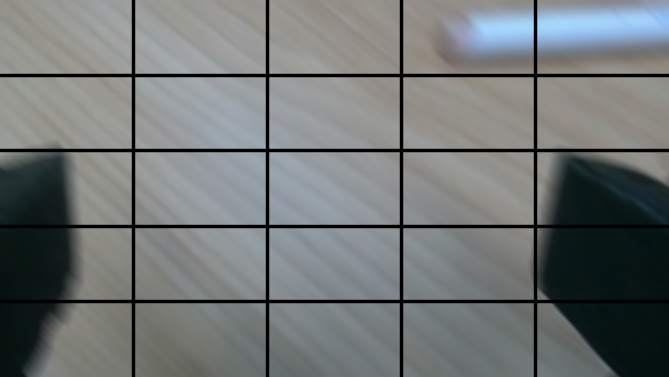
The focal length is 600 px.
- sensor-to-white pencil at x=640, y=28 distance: 0.190 m
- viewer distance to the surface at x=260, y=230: 0.150 m
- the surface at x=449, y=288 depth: 0.149 m
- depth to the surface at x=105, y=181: 0.152 m
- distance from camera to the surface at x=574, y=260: 0.094 m
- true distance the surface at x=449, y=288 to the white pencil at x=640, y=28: 0.105 m
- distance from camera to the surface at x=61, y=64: 0.172 m
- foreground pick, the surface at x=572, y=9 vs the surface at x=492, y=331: The surface at x=492, y=331
